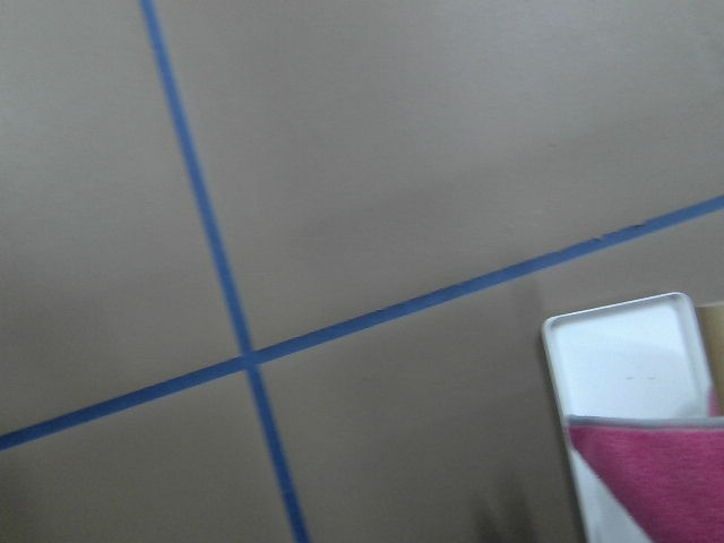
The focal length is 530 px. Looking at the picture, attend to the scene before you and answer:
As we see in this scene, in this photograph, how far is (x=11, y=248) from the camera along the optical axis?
1.230 feet

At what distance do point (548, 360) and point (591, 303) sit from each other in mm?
53

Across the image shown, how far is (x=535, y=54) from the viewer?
0.403 metres

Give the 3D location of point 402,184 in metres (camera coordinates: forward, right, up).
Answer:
(0.389, 0.029, 0.066)

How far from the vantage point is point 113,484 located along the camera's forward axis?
0.357 meters

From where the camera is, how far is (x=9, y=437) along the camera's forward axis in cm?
35.9

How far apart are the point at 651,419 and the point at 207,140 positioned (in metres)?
0.377

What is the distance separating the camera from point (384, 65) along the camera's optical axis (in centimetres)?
39.9

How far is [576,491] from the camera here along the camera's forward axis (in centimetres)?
36.6

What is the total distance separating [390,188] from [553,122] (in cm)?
13.4

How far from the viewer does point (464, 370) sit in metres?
0.374

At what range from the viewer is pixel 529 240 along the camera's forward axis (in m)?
0.386

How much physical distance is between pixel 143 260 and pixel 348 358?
0.534ft

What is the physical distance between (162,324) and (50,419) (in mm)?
99

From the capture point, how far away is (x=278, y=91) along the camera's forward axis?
1.294ft

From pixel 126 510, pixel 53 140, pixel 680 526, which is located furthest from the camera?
pixel 53 140

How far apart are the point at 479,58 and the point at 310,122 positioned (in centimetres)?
13.8

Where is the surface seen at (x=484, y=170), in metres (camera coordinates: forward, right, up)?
(0.391, 0.091, 0.078)

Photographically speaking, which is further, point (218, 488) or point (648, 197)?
point (648, 197)

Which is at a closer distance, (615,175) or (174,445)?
(174,445)

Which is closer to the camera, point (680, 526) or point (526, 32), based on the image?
point (680, 526)

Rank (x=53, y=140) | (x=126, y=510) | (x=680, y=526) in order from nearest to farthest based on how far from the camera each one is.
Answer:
1. (x=680, y=526)
2. (x=126, y=510)
3. (x=53, y=140)

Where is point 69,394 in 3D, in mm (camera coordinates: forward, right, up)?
(364, -203, -83)
